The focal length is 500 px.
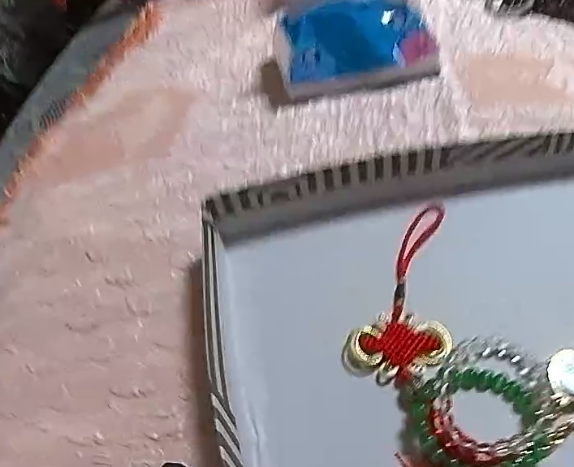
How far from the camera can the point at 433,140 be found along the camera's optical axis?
1.150 feet

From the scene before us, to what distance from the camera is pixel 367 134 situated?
366 mm

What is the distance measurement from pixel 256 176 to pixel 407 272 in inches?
5.42

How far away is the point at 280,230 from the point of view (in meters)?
0.308

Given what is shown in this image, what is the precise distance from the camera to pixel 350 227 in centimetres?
29.9

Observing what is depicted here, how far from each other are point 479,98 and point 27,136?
1.487 feet

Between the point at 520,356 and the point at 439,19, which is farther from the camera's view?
the point at 439,19

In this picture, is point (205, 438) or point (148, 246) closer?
point (205, 438)

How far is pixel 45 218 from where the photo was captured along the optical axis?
1.241ft

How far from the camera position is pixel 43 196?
400mm

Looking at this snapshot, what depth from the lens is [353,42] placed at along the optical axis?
1.292ft

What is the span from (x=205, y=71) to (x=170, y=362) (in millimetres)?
318

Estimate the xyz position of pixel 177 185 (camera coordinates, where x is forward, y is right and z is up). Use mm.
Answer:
(365, -81, 37)

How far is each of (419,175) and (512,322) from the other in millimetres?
110

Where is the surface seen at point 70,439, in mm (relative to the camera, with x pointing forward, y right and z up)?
(244, -126, -105)

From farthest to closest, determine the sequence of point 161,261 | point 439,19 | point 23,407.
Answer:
point 439,19, point 161,261, point 23,407

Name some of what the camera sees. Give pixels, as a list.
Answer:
- green bead bracelet (471,408)
- striped-rim tray (217,296)

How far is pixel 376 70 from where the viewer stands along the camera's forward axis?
0.400 metres
